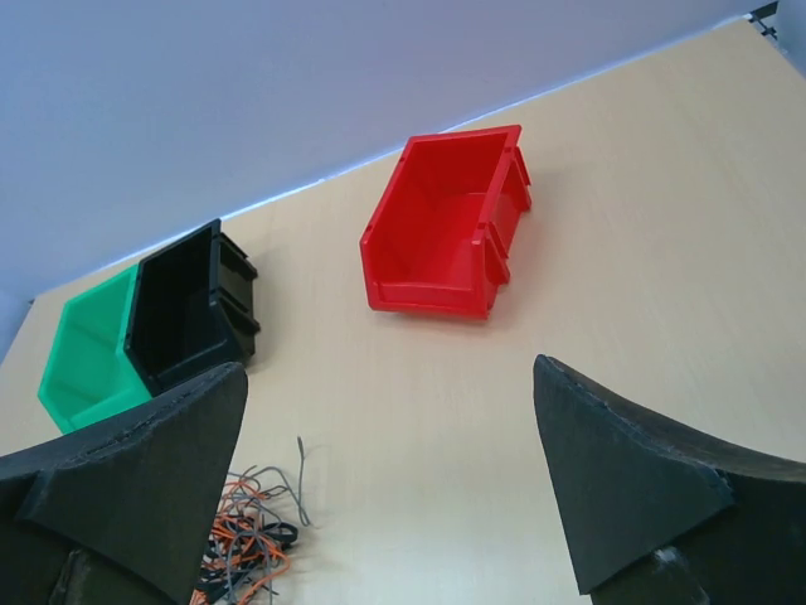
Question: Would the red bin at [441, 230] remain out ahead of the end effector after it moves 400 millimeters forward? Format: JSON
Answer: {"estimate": false}

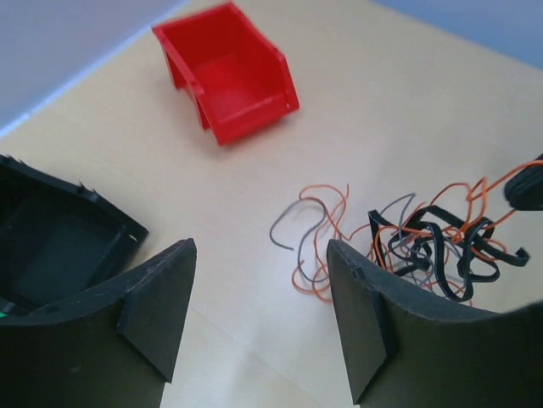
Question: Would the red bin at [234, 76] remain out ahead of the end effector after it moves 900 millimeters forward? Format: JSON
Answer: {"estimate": false}

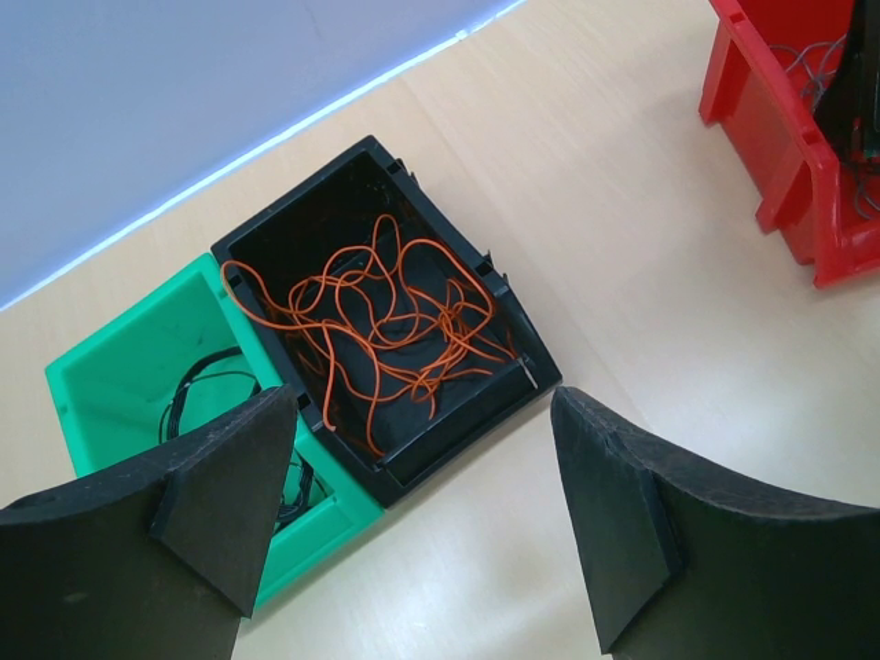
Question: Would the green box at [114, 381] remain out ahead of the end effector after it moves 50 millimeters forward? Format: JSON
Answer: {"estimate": true}

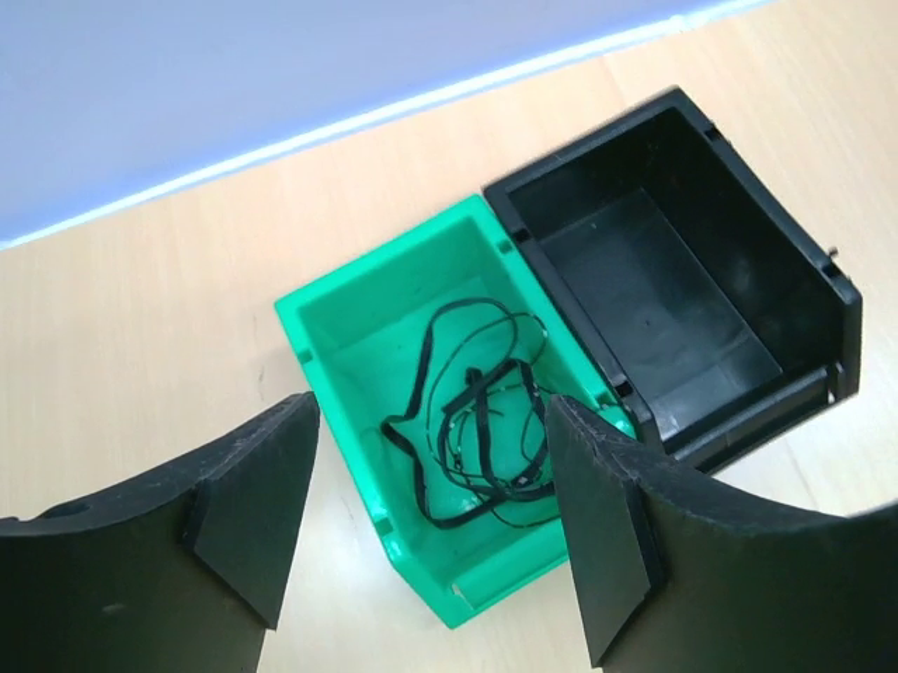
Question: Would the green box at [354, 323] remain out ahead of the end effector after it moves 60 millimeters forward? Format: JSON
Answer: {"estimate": true}

